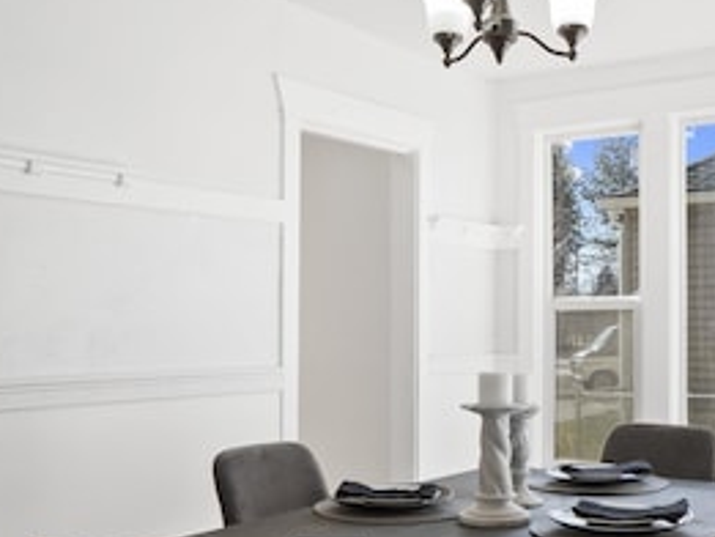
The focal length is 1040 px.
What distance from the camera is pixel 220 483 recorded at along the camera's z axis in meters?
2.80

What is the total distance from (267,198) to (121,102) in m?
0.71

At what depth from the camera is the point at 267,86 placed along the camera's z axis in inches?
162

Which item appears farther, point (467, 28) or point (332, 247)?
point (332, 247)

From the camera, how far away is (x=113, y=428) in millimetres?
3460

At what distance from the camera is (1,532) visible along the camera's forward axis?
3138mm

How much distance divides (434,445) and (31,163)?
7.76ft

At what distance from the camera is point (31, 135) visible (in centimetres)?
331

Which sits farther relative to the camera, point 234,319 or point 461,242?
point 461,242

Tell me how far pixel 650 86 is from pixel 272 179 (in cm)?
197

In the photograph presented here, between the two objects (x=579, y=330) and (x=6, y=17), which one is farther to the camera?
(x=579, y=330)

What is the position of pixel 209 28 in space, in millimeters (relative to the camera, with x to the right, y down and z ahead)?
(-513, -850, 3902)

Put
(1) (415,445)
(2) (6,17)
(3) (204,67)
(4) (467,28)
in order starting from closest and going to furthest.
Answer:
(4) (467,28) < (2) (6,17) < (3) (204,67) < (1) (415,445)

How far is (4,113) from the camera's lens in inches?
128

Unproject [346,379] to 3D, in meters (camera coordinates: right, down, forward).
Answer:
(-0.04, 0.55, 5.16)

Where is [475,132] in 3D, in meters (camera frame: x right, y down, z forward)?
(0.61, -0.68, 5.32)

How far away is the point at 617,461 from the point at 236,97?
1918mm

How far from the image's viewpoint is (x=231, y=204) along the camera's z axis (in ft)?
12.9

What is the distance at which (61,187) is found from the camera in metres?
3.35

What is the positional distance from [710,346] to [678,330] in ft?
0.58

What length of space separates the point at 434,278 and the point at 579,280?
0.85 meters

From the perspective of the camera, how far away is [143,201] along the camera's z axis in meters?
3.60

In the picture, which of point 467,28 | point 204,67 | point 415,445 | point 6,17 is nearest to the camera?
point 467,28
